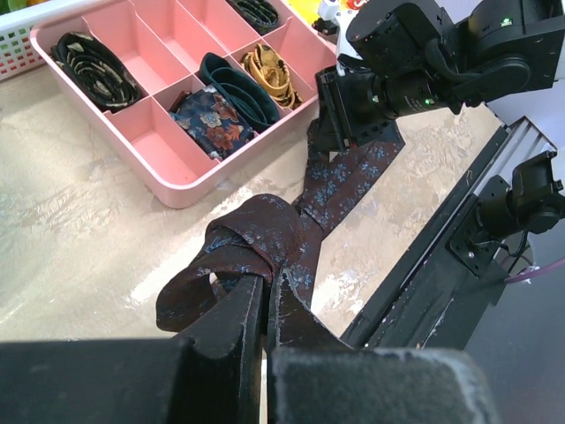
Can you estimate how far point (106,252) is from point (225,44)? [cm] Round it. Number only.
34

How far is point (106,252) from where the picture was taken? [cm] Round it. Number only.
37

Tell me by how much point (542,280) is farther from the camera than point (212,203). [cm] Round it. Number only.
12

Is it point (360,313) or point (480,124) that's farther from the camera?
point (480,124)

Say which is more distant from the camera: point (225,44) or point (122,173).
point (225,44)

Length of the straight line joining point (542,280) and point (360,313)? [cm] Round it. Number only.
34

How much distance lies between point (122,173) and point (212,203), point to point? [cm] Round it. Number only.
11

